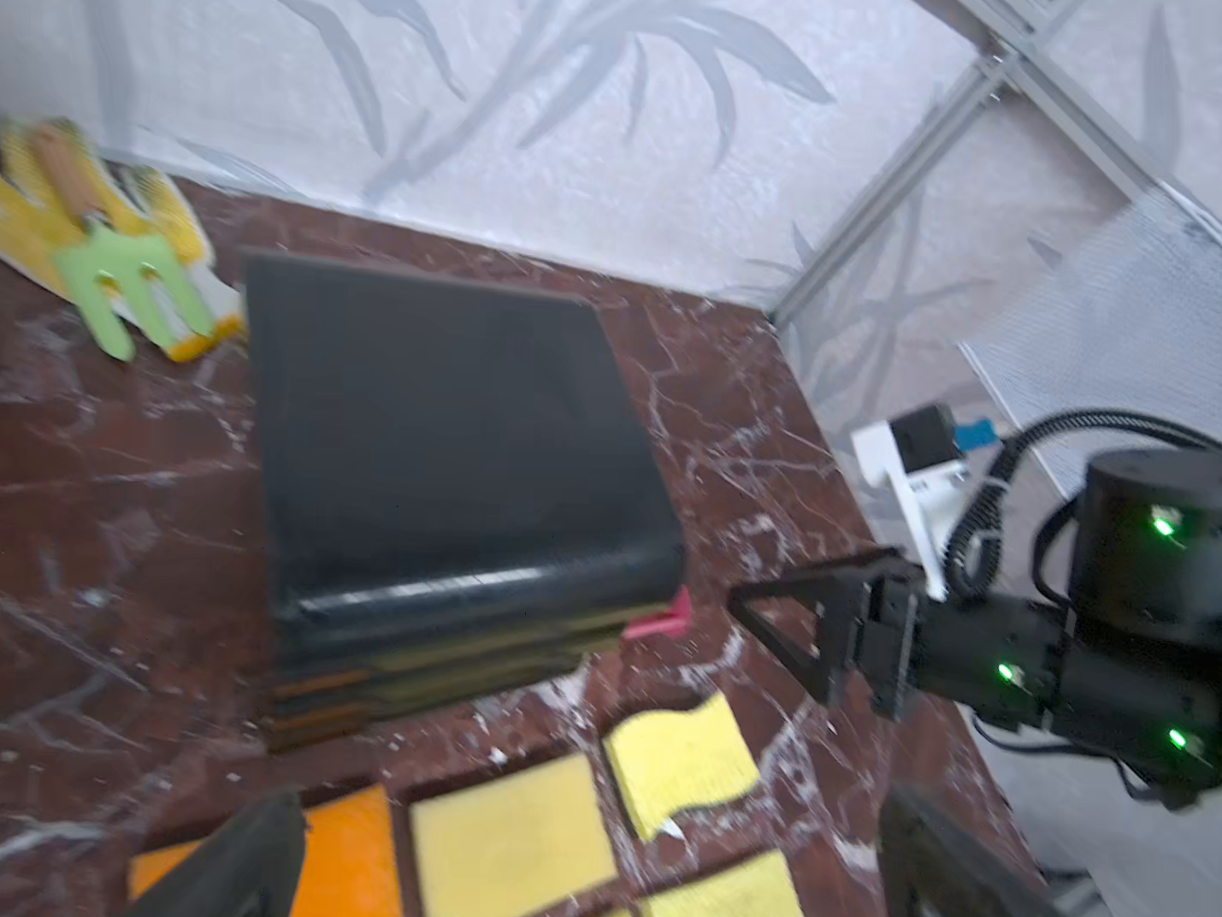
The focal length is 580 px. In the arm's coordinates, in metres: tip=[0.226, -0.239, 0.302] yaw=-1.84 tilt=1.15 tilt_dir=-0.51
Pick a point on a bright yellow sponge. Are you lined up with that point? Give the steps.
Bright yellow sponge: at (683, 760)
Going straight down, the gripper lands at: (340, 895)
Gap right in the image ≈ 0.217 m
Gap up in the image ≈ 0.079 m
Image right, in the arm's axes = (cos(yaw), sin(yaw)) = (cos(-1.84), sin(-1.84)) = (-0.266, -0.964)
Image up, in the arm's axes = (-sin(yaw), cos(yaw)) = (0.964, -0.266)
Move = gap right × image right + gap up × image up = 0.217 × (-0.266, -0.964) + 0.079 × (0.964, -0.266) = (0.018, -0.230) m
New position = tip + move = (0.226, -0.239) + (0.018, -0.230) = (0.244, -0.469) m
Distance to move = √(0.018² + (-0.230)²) = 0.231 m
Lined up (within 0.02 m)? 0.231 ≥ 0.02, so no
